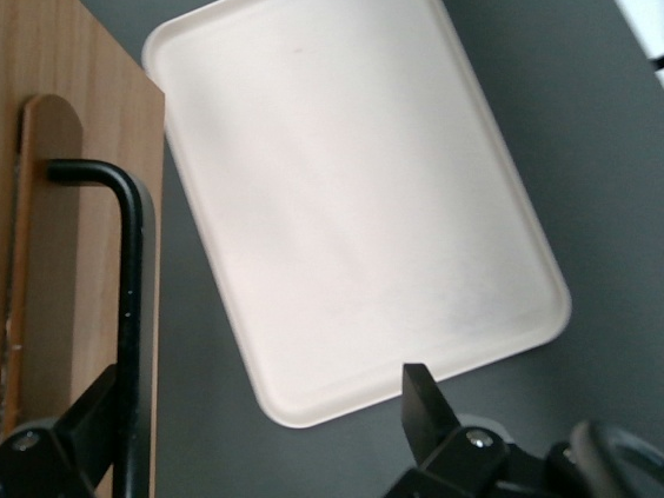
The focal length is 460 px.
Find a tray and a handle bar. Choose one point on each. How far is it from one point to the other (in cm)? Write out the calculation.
Tray: pixel (357, 204), depth ≈ 39.6 cm
Handle bar: pixel (128, 323), depth ≈ 12.9 cm
Gap across the image ≈ 11.1 cm
Depth gap = 39.6 - 12.9 = 26.7 cm
Total distance = √(gap across the image² + depth gap²) = √(11.1² + 26.7²) = 28.9 cm
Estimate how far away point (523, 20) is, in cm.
40.0
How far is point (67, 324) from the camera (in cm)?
15.3
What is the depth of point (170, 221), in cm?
41.0
